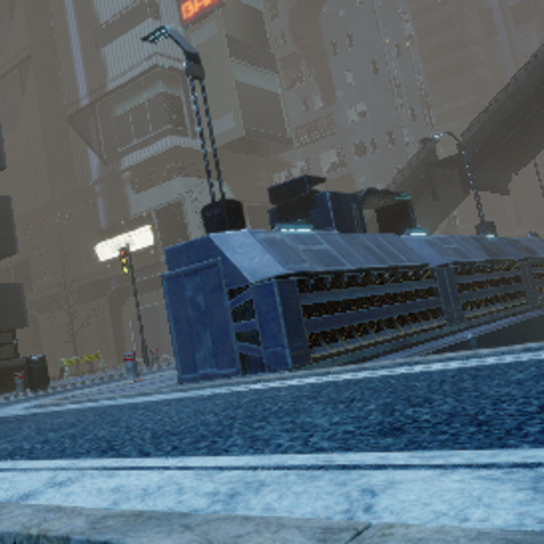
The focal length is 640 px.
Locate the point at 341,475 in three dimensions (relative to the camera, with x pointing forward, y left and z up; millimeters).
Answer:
(2337, -236, -720)

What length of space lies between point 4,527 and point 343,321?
7560 millimetres

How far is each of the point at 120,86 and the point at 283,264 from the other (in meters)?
34.3

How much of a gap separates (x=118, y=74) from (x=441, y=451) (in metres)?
40.4

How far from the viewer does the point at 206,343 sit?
8969 millimetres

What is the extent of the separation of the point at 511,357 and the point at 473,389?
157cm

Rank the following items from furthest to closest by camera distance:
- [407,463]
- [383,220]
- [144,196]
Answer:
1. [144,196]
2. [383,220]
3. [407,463]

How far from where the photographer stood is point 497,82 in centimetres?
8224

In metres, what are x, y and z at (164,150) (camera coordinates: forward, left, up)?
(36.74, 6.42, 7.18)

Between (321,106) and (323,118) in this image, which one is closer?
(323,118)

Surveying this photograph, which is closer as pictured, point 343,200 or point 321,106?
point 343,200

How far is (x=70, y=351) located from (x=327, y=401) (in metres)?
41.3

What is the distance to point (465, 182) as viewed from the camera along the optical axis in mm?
26262

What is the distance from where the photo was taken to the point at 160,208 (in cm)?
3796

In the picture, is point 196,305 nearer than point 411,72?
Yes

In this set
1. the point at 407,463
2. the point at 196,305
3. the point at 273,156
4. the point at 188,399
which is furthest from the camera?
the point at 273,156

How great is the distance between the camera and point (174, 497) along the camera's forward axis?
2463mm

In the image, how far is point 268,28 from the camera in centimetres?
4340

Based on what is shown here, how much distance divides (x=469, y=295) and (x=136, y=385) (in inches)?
289

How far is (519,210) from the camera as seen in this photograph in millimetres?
77347

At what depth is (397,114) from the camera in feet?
168

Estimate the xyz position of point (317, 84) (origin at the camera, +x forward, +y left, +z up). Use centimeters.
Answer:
(5830, -393, 1711)

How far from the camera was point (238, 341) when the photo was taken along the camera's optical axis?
8.68 metres
